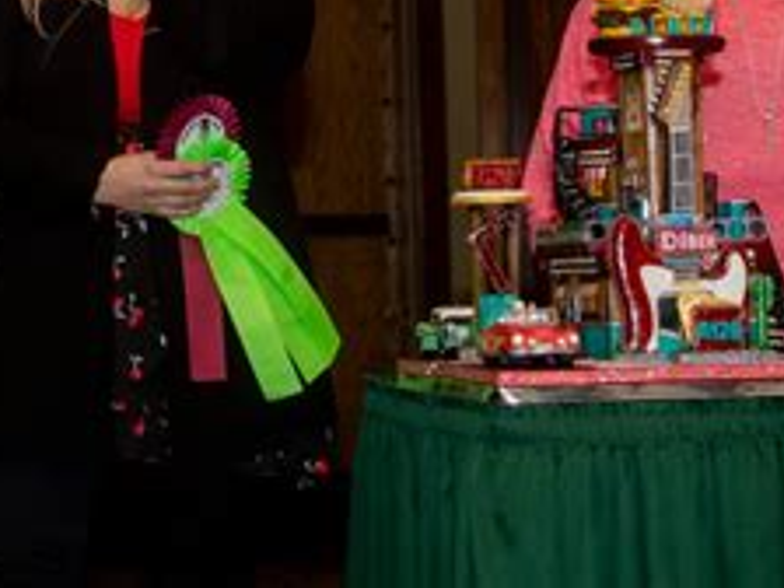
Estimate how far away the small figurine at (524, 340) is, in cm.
243.0
